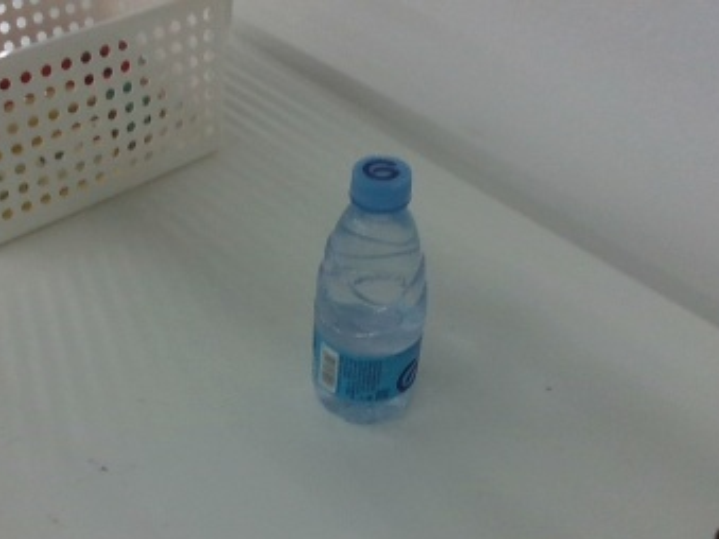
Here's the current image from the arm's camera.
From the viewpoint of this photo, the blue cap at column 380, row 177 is 497mm away.
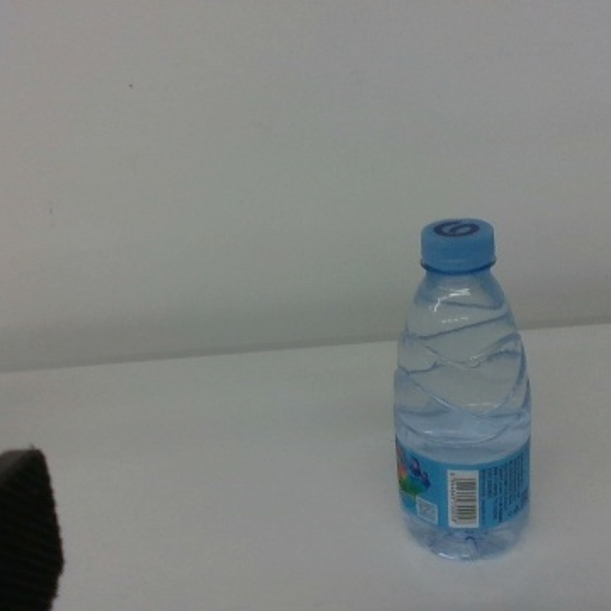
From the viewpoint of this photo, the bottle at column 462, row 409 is 332mm away.
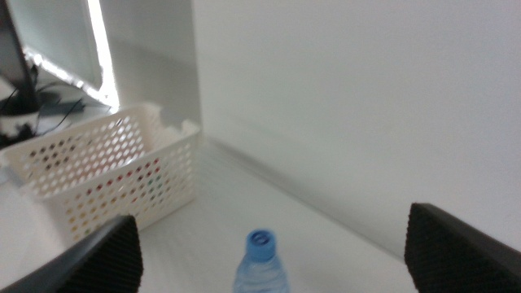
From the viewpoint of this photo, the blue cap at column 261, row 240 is 387mm away.
